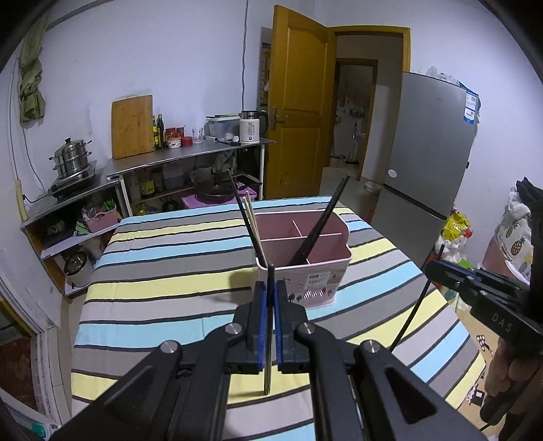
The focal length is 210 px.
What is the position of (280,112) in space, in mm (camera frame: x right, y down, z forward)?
(99, -972, 1488)

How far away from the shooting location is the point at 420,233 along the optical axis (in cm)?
104.9

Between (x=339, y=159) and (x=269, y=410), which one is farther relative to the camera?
(x=339, y=159)

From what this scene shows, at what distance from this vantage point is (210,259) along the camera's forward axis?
427 millimetres

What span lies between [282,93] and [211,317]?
1.670m

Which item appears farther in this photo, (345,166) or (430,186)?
(345,166)

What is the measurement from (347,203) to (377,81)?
6.308ft

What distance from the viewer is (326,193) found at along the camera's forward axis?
2.473 meters

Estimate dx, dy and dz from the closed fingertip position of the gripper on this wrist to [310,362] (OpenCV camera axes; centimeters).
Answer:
(1.6, 1.3, -6.5)

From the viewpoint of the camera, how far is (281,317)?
0.088m

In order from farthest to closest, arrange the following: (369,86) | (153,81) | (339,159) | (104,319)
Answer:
1. (339,159)
2. (369,86)
3. (153,81)
4. (104,319)

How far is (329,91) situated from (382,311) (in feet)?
6.846

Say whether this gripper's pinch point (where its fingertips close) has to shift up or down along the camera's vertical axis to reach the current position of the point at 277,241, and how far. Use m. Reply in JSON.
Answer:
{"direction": "up", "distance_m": 0.023}

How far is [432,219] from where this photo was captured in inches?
37.47

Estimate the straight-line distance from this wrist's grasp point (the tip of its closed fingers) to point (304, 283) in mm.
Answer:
185

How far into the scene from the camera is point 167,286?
355 mm

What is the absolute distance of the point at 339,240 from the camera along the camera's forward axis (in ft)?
1.072

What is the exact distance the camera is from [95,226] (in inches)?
35.50

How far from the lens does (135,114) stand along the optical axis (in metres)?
1.061

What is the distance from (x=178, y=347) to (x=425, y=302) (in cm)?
46.5

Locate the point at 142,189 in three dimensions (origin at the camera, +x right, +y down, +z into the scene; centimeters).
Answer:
(-91.0, -31.3, 128.9)

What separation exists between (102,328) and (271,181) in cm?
169.6

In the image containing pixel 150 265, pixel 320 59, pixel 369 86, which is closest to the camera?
pixel 150 265

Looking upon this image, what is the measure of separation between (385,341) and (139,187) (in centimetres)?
157.7

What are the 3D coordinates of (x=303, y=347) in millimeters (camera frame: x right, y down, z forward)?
(14, 45, 72)

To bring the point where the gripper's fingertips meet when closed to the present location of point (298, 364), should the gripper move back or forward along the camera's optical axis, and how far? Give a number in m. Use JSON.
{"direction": "back", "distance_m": 0.064}
